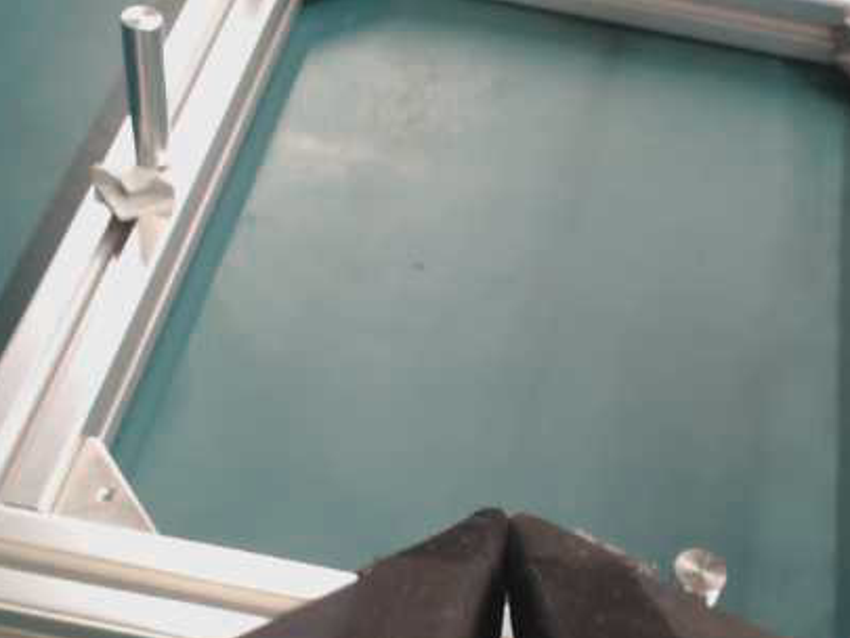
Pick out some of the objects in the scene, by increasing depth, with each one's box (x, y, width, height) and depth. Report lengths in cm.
- metal rod: [674, 548, 54, 61], 30.0 cm
- metal rod: [120, 4, 50, 164], 39.2 cm

